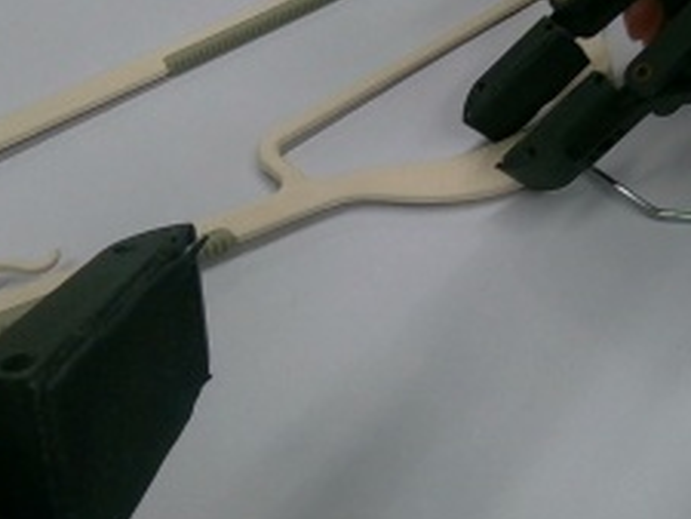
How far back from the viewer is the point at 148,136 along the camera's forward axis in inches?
8.52

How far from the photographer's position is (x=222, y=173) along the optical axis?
208 mm

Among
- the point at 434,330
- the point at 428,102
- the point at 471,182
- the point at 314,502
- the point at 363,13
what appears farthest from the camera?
the point at 363,13

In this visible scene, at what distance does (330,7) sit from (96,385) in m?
0.215

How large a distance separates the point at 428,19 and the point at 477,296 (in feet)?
0.412

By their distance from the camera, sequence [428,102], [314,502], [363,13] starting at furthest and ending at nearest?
1. [363,13]
2. [428,102]
3. [314,502]

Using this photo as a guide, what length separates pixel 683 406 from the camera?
0.536 ft

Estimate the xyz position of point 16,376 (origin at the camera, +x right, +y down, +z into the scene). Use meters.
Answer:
(-0.030, 0.011, 0.065)

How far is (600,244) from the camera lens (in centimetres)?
19.2

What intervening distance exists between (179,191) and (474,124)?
9.2 centimetres

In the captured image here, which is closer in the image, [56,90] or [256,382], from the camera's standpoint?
[256,382]

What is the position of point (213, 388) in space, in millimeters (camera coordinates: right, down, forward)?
(-31, 31, 168)

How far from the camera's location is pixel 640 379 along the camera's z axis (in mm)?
168

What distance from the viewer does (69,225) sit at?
0.196 meters

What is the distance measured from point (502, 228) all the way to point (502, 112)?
0.038 metres

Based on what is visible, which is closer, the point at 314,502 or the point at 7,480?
the point at 7,480

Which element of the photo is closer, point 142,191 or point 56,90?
point 142,191

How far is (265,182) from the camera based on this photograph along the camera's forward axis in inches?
8.09

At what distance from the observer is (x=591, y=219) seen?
0.198 m

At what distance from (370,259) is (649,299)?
8.0 cm

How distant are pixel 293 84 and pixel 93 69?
0.224 ft

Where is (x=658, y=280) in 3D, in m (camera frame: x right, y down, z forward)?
(0.090, 0.006, 0.184)

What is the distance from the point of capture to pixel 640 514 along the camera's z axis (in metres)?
0.149
